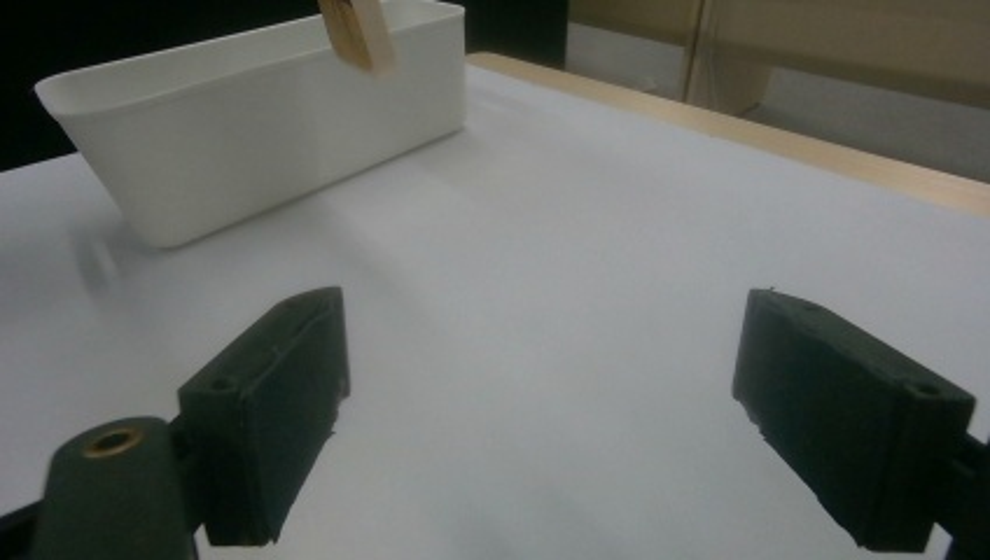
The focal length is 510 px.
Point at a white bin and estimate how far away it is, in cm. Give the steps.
Location: (269, 115)
Edges: (91, 167), (464, 62)
Span in pixels = √((464 - 91)² + (167 - 62)²) = 387 px
Real span ≈ 26.1 cm
Distance = focal length · real span / span in pixels = 510 · 26.1 / 387 = 34.4 cm
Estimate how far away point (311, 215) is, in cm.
35.0
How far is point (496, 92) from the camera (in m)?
0.508
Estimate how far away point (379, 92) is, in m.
0.369
